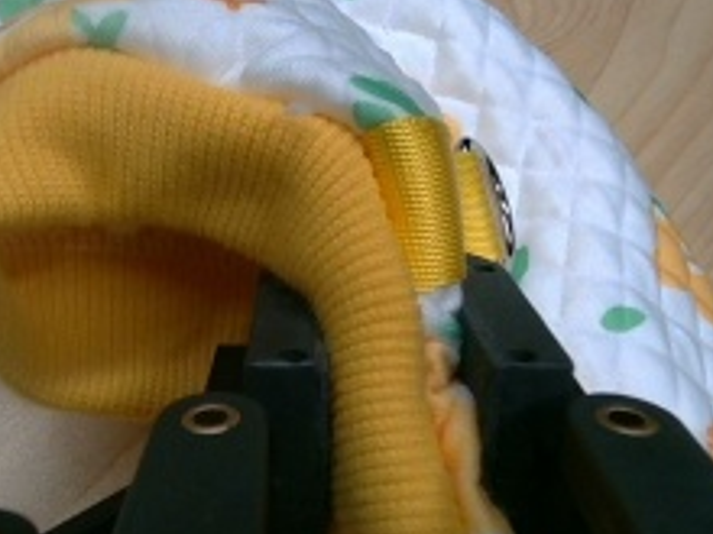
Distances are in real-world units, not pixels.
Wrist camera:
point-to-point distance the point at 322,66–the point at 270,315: 3.2 cm
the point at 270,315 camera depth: 8.5 cm
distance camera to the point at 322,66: 8.9 cm
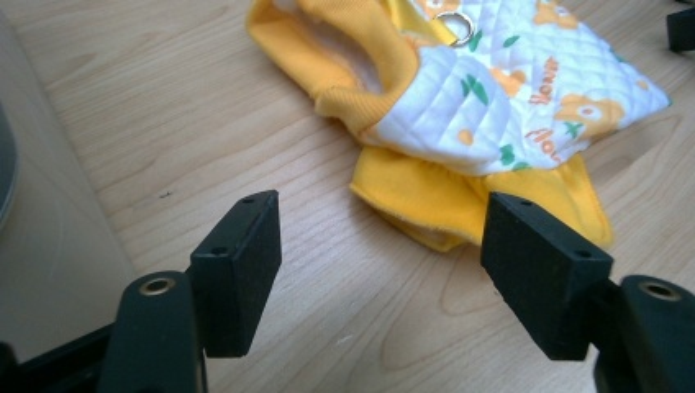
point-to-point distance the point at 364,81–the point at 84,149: 13.6 cm
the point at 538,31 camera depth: 18.0 cm
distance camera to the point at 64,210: 9.3 cm
